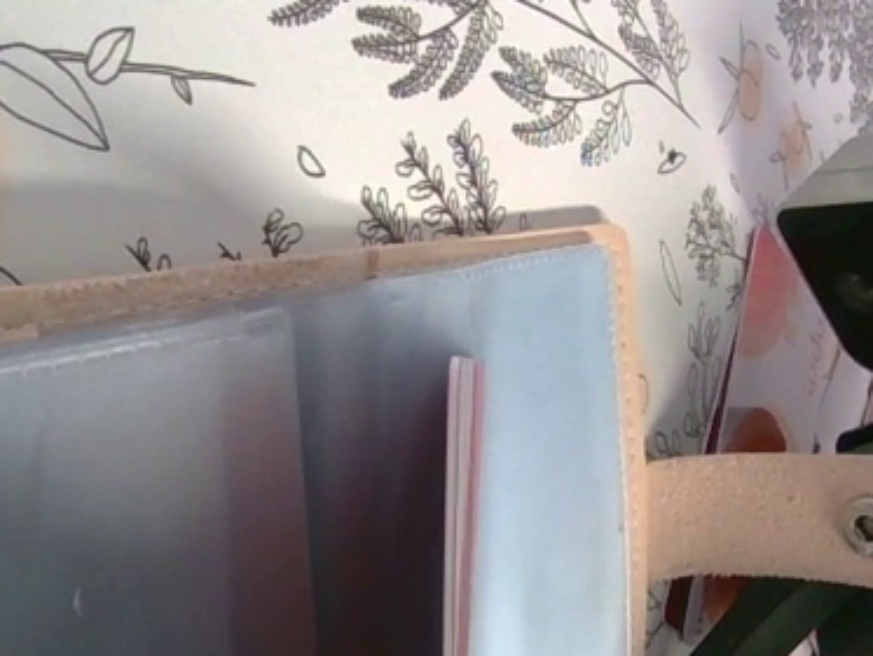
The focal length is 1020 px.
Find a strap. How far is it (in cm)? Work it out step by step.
Position in the image: (825, 518)
Endpoints: (796, 455), (796, 577)
Size in the image = 577 − 455 = 122 px
Physical size ≈ 1.9 cm
Distance = focal length × physical size ÷ size in the image = 1020 × 1.9 ÷ 122 = 15.9 cm
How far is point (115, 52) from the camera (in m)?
0.088
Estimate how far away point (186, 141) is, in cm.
9.5
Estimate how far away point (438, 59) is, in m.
0.122
